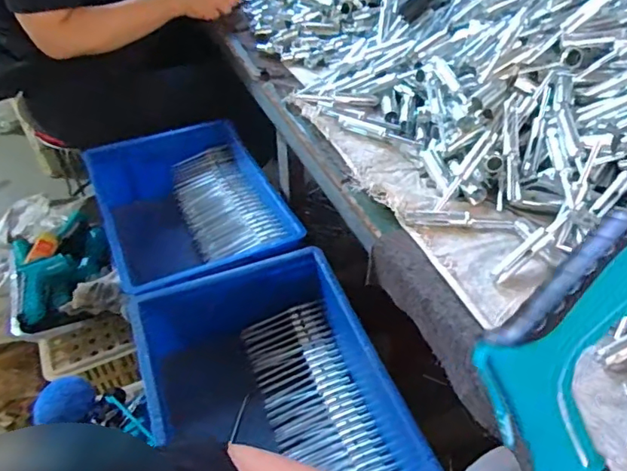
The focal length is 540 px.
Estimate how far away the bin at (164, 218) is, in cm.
96.5
